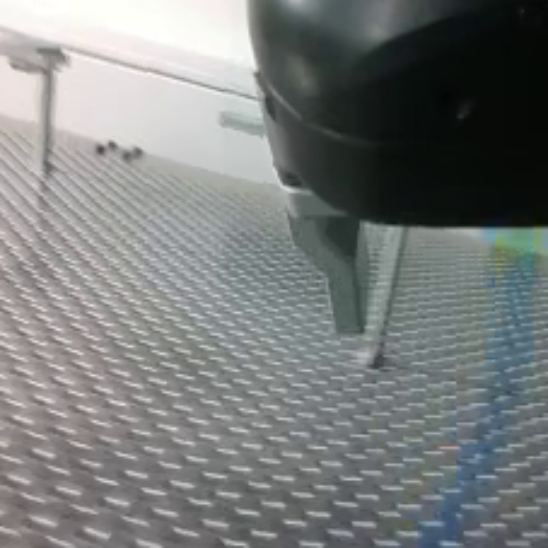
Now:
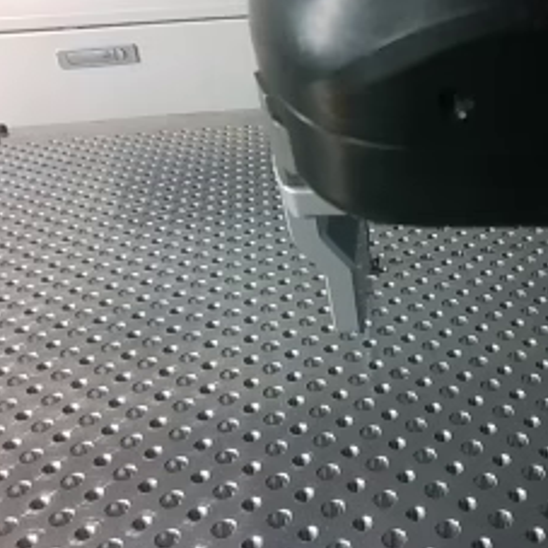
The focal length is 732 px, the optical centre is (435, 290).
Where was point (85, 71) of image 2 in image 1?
[236, 132]
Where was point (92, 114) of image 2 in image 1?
[227, 169]
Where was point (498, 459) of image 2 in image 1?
out of view
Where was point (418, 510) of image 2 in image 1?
out of view
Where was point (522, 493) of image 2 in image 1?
out of view
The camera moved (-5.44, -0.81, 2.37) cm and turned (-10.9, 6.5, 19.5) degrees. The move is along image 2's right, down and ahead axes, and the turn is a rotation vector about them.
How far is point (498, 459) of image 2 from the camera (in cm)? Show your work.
In image 1: out of view, so can't triangulate
Estimated depth ≈ 30.2 cm
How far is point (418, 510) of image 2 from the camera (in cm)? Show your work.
In image 1: out of view, so can't triangulate
Estimated depth ≈ 27.8 cm
